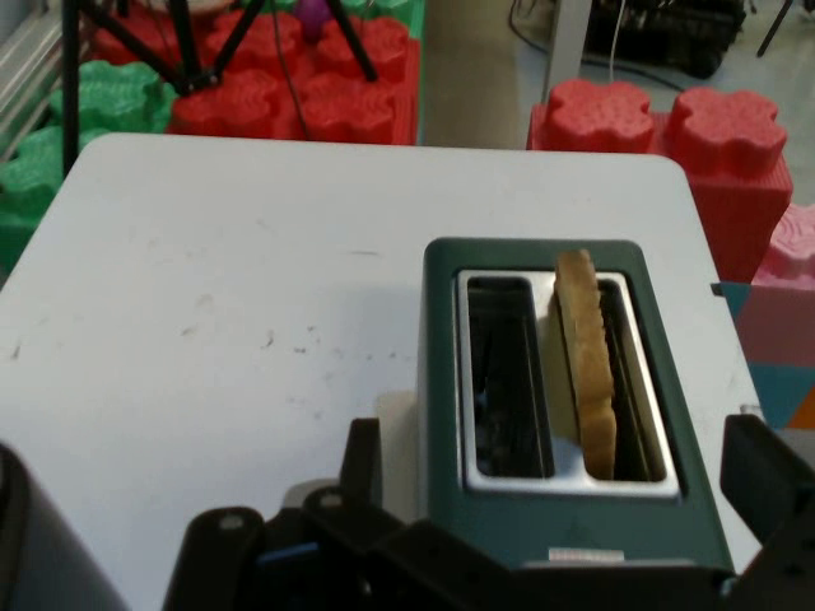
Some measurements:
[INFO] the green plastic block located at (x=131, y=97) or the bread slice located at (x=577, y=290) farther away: The green plastic block
